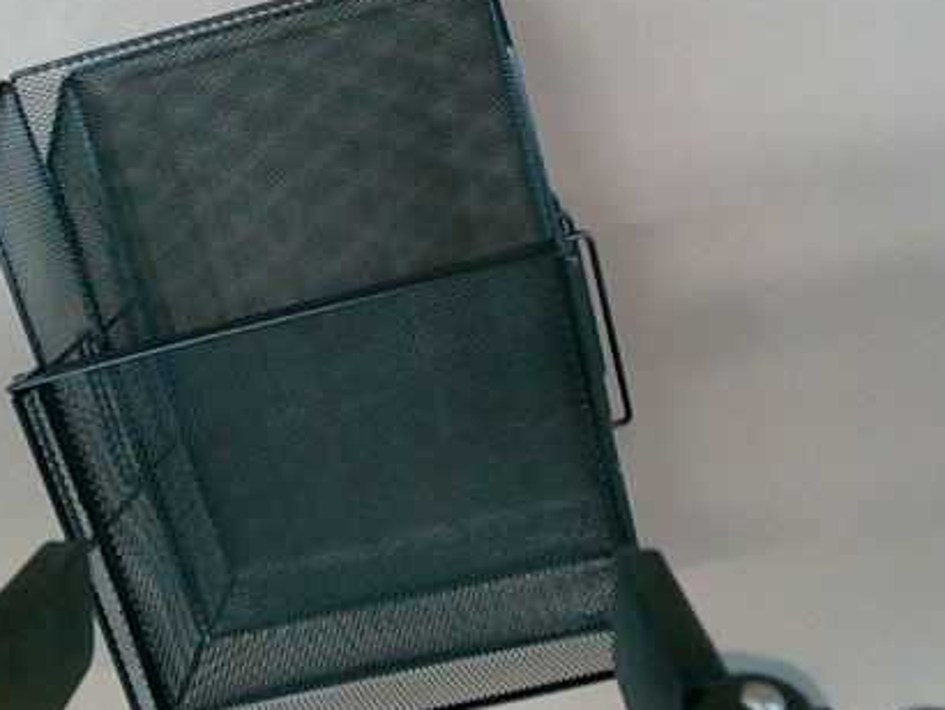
Lateral shift needed to align the end effector with the basket seen at (314, 402)? Give it in centimetres.
=> 4.9 centimetres to the left
distance camera the basket seen at (314, 402)
Give it in centimetres.
=> approx. 53.6 centimetres
